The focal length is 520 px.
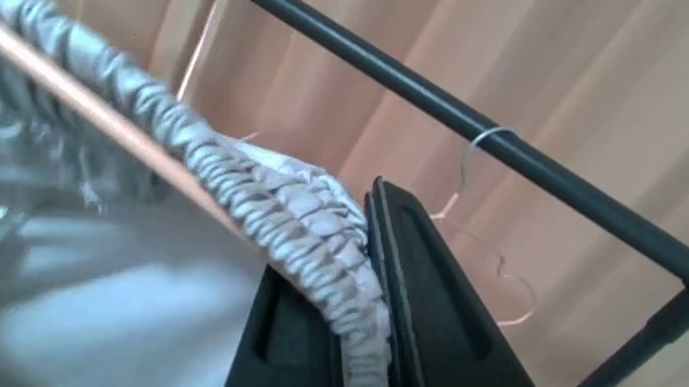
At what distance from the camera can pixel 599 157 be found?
0.638 metres

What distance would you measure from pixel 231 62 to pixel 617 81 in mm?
481

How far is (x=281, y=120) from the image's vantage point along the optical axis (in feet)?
2.440

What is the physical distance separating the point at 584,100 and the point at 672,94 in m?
0.084

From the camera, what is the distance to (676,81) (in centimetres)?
57.7

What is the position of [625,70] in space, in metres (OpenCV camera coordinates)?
(0.306, -0.134, 0.592)

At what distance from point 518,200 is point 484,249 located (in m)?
0.083

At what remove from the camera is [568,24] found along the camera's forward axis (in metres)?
0.595

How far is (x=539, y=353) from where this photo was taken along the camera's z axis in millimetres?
753

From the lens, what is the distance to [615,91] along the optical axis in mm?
603

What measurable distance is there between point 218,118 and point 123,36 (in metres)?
0.195

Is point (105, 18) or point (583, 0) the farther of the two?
point (105, 18)

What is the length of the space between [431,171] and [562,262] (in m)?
0.208

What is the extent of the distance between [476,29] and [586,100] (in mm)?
150

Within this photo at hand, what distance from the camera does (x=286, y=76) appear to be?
2.350ft

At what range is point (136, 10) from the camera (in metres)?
0.759

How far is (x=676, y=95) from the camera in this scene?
1.910 feet

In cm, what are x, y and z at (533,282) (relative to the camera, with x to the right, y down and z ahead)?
(25.7, 12.3, 71.9)

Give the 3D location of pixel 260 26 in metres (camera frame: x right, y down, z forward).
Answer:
(-0.112, -0.221, 0.701)
